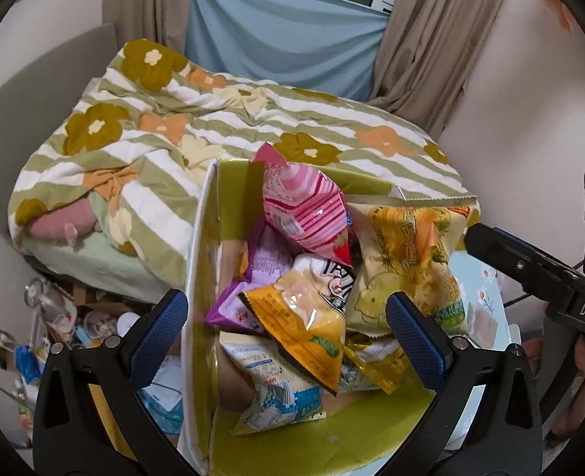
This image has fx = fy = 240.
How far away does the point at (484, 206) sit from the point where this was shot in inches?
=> About 36.7 inches.
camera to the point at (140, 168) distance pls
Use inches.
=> About 20.9 inches.
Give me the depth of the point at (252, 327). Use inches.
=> About 8.1 inches.
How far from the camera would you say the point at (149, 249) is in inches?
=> About 17.8 inches.
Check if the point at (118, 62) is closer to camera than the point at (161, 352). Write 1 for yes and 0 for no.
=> 0
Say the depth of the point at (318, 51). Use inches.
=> About 42.1 inches.
